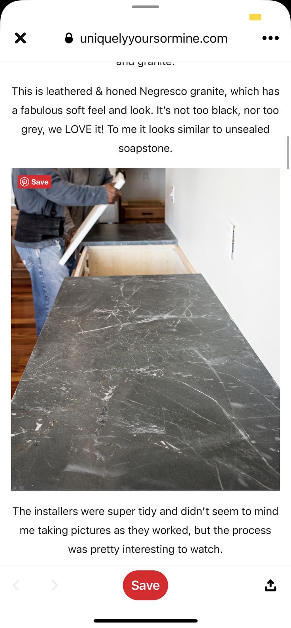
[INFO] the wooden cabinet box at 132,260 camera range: 424.4 cm
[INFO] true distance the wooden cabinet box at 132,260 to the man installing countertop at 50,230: 50.0 cm
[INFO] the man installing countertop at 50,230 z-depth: 413.5 cm
